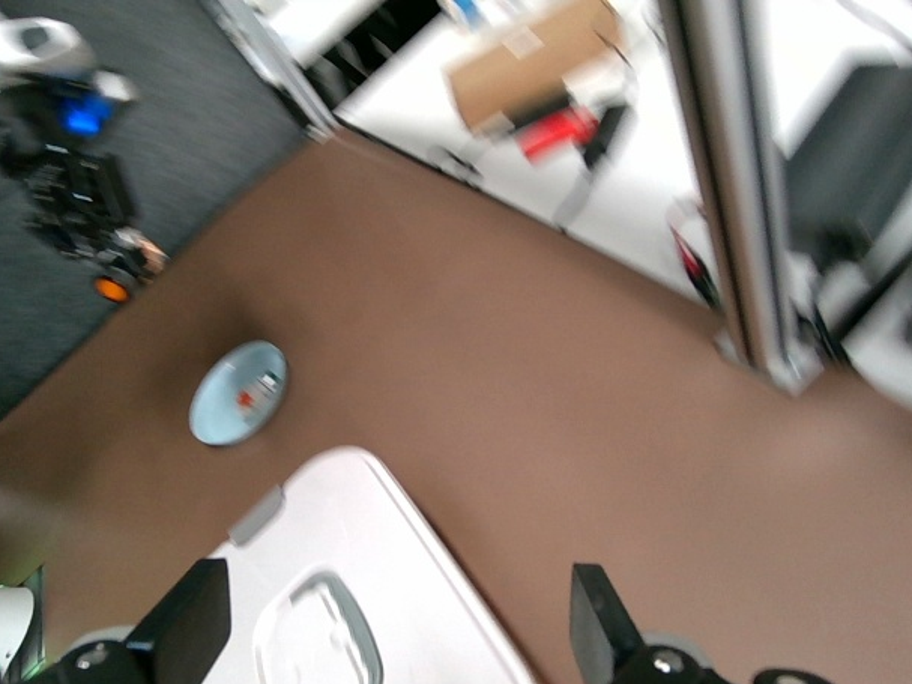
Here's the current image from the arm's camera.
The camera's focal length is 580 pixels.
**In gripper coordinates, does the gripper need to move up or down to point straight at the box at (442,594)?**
Down.

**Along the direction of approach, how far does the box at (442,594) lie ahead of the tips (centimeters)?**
Approximately 22.9 cm.

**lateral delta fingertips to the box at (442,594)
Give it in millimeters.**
11 mm right.

